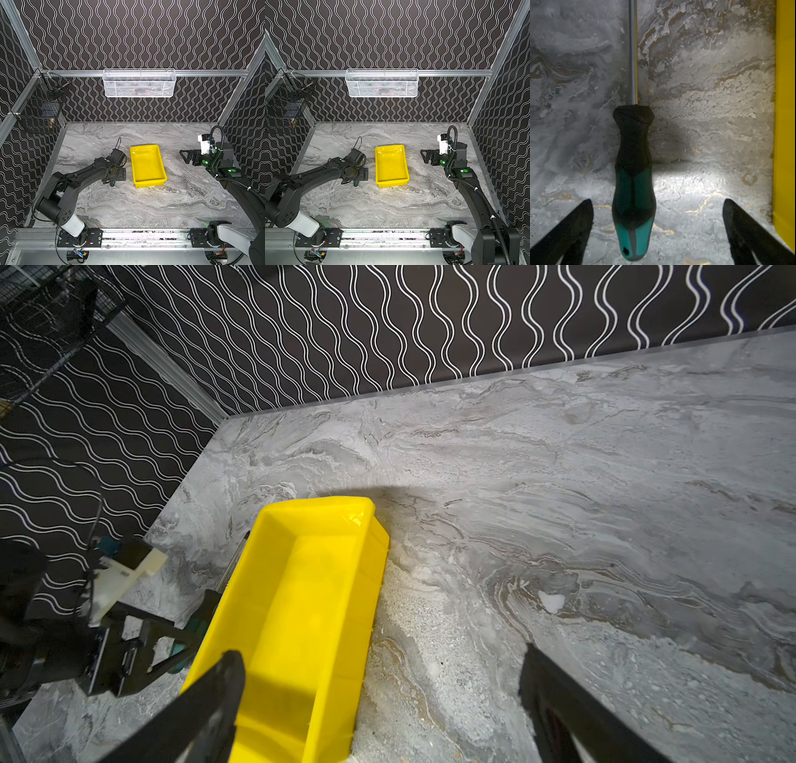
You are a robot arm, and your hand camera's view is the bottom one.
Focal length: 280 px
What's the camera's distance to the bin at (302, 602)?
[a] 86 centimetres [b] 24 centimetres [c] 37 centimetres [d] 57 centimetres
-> c
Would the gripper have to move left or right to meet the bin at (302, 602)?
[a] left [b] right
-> a
